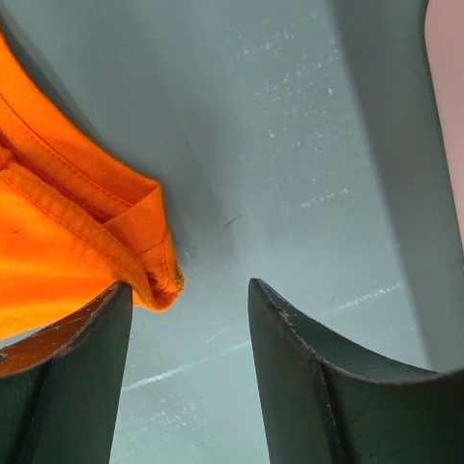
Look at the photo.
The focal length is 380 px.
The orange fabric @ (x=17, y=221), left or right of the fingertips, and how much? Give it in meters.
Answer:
Left: 0.063 m
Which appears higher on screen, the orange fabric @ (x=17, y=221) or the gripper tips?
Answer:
The orange fabric @ (x=17, y=221)
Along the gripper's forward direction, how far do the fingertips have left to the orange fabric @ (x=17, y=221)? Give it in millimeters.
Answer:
13 mm
